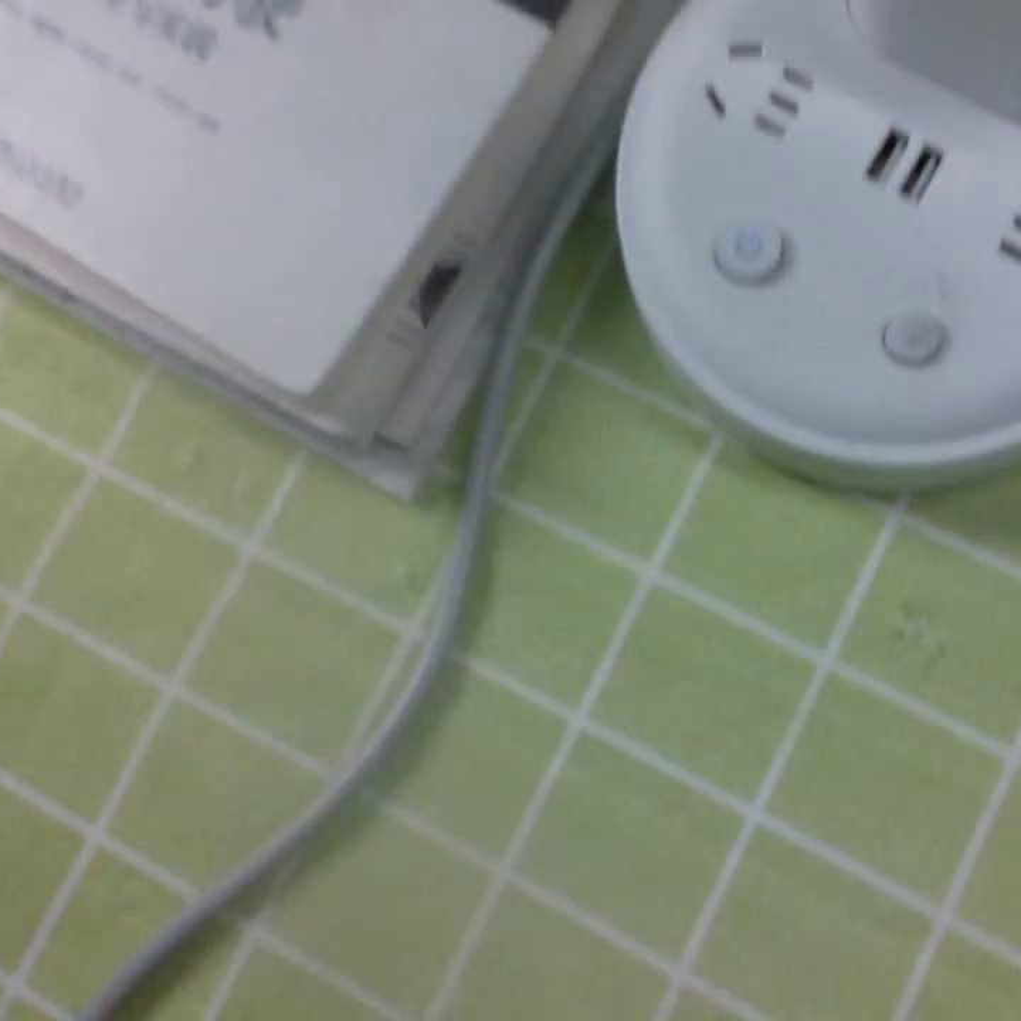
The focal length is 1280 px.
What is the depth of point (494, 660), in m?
0.319
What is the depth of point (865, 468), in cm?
29.8
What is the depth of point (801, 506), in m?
0.319
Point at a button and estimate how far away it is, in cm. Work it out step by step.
Pixel: (749, 246)
Endpoints: (713, 253), (784, 253)
Apparent size = 784 - 713 = 71 px
Actual size ~ 1.6 cm
Depth = focal length * actual size / apparent size = 1280 * 1.6 / 71 = 28.8 cm
